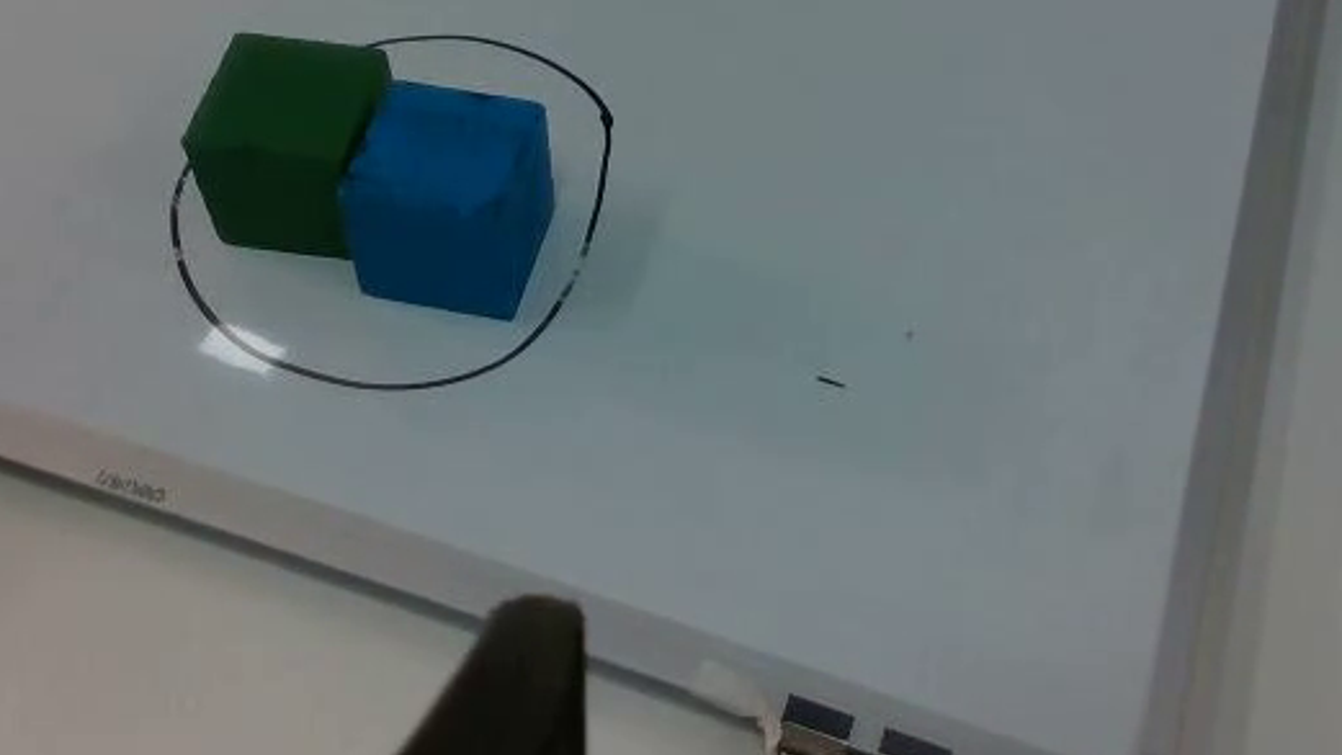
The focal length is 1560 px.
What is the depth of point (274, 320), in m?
0.49
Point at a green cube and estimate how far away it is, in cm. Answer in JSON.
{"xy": [287, 145], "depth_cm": 46.5}
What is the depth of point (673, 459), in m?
0.45
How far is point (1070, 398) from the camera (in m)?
0.46
